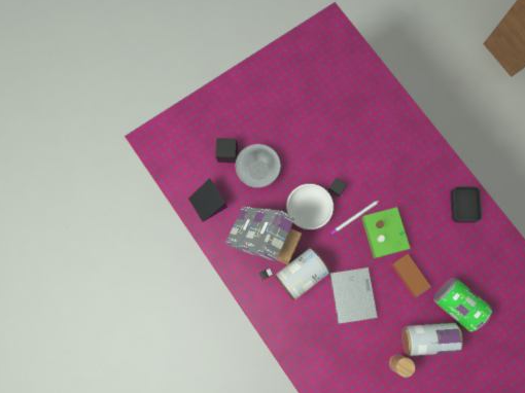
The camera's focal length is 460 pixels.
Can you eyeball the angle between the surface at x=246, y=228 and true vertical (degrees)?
34
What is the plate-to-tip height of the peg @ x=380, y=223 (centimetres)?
1.4
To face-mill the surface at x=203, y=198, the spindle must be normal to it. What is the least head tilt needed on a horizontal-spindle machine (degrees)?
53
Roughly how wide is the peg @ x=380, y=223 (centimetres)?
1.8
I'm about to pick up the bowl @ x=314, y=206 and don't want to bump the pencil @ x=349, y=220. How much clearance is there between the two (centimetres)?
3.0
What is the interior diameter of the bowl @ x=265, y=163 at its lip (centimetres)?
10.6
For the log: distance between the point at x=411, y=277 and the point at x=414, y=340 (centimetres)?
14.8
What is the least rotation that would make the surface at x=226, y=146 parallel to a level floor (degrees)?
0
